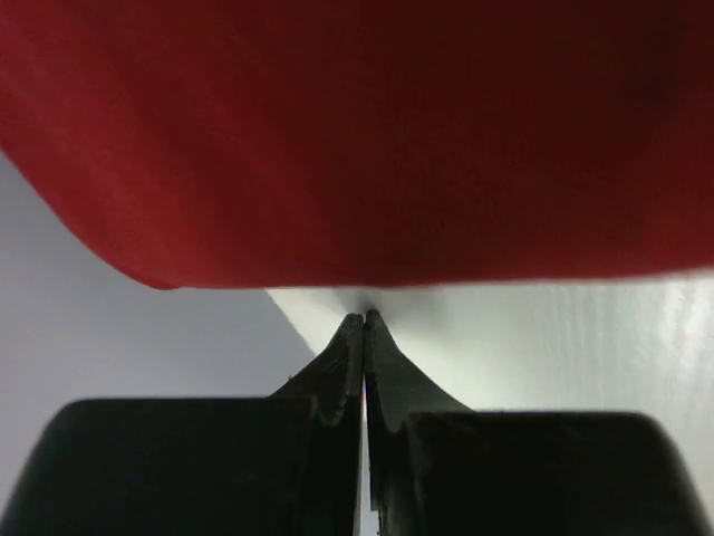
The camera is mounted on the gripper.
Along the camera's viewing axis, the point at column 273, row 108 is 0.09 m out.
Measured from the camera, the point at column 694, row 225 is 0.08 m away.
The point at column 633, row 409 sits 0.13 m from the camera.
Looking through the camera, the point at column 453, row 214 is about 0.09 m away.
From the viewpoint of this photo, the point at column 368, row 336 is 0.12 m away.
